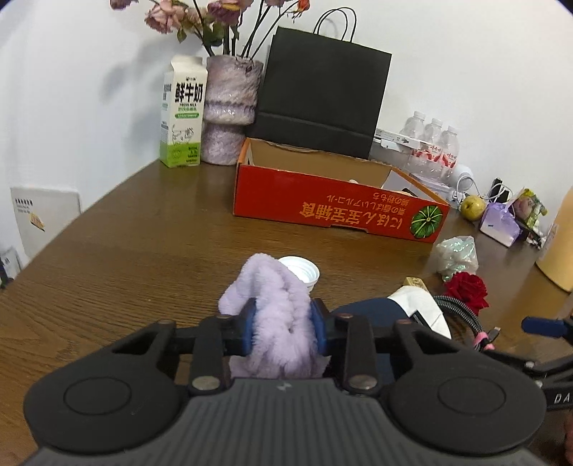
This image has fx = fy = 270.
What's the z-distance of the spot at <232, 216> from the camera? Approximately 34.8 centimetres.
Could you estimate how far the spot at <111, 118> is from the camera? Approximately 57.2 centimetres.
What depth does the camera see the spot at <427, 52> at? Approximately 52.2 centimetres.
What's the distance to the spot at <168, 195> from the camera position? Approximately 37.4 centimetres.
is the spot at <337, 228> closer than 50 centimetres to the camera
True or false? True.
